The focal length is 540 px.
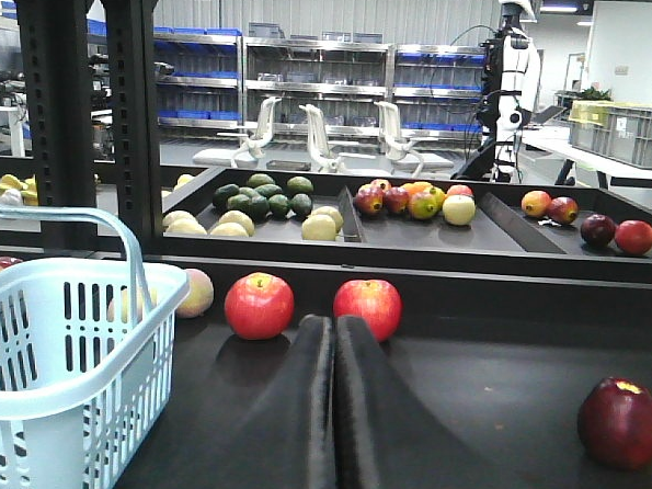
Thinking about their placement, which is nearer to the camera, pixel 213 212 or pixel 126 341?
pixel 126 341

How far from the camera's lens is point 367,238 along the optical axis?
1255mm

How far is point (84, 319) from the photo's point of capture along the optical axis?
0.634 meters

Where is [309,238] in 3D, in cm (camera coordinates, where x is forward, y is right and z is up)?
(111.2, -3.4, 1.2)

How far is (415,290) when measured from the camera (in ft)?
2.850

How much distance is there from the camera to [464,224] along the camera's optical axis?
139.1 cm

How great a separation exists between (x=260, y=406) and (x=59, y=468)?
0.393 m

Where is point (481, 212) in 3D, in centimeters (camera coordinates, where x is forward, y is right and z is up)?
(155.5, 44.7, 9.3)

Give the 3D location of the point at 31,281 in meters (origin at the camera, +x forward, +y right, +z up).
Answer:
(0.604, -0.321, -0.040)

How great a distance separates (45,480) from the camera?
0.401m

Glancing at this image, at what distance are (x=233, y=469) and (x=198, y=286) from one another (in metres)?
0.777

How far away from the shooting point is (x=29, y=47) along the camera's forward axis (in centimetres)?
82.6

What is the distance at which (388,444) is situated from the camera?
0.235 ft

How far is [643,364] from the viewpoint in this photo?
2.471 ft

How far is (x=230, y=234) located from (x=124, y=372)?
0.579 metres

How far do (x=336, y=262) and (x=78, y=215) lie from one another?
1.883ft

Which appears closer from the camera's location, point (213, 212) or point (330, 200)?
point (213, 212)

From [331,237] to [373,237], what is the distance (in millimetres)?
179

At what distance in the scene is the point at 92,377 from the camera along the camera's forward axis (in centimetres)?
39.2

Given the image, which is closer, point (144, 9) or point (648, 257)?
point (144, 9)

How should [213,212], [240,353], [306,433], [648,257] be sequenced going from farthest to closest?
1. [213,212]
2. [648,257]
3. [240,353]
4. [306,433]

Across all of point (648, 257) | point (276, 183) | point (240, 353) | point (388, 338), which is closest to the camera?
point (240, 353)

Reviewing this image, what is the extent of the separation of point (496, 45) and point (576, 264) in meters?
1.634
